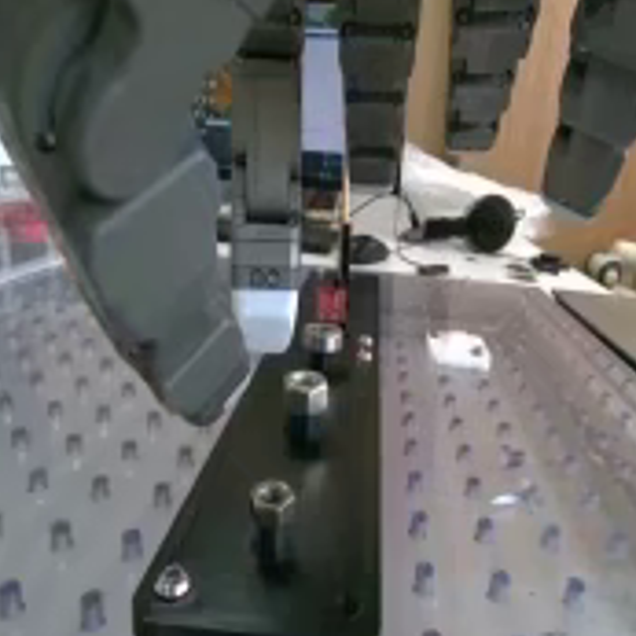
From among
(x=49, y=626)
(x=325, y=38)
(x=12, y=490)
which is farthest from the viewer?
(x=325, y=38)

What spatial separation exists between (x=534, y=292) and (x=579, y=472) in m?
0.329

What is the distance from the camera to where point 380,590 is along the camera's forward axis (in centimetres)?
14.5

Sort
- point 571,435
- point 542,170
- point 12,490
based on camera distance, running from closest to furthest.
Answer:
point 12,490 → point 571,435 → point 542,170

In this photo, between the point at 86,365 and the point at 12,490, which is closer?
the point at 12,490

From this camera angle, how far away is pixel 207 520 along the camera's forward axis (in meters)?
0.172

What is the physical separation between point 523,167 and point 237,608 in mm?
2769

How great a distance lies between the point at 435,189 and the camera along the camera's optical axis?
3.940ft

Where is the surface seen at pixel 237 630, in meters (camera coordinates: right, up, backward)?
(-0.021, -0.063, -0.134)

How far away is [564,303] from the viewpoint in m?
0.499

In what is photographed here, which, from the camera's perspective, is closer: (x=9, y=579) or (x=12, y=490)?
(x=9, y=579)

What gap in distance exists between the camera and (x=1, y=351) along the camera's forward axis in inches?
12.24

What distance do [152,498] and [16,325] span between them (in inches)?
8.46

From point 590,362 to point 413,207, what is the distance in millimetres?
927

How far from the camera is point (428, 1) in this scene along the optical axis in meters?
2.666

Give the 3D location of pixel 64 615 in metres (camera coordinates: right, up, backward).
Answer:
(-0.072, -0.064, -0.147)

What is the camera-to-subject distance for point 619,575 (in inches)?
6.45

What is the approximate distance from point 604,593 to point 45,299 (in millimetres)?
399

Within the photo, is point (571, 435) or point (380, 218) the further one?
point (380, 218)

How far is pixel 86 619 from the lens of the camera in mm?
145

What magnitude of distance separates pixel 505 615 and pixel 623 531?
0.231 ft

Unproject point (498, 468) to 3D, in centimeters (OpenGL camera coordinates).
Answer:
(8.1, -5.1, -21.9)

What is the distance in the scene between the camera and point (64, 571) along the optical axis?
0.161m
